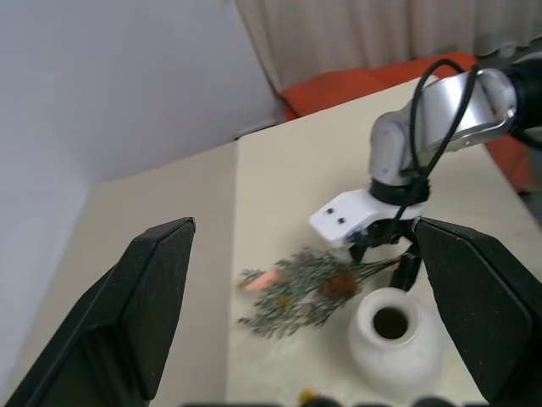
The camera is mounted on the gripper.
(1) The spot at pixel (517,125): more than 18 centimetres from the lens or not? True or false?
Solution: true
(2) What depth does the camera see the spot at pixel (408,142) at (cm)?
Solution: 29.4 centimetres
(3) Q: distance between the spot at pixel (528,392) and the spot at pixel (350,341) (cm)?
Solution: 23.7 centimetres
